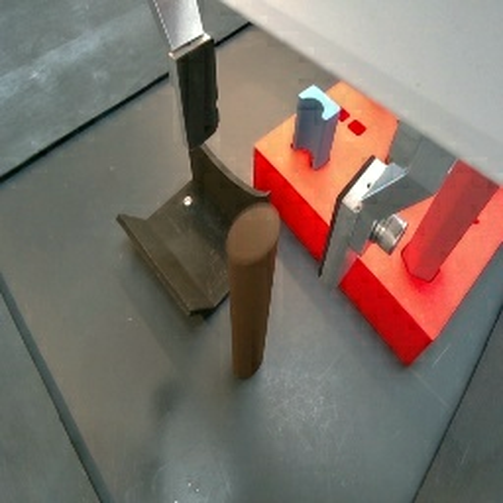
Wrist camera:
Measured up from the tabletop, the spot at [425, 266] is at 64 mm.
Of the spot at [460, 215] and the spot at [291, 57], the spot at [291, 57] is lower.
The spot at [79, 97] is 23 mm above the tabletop.
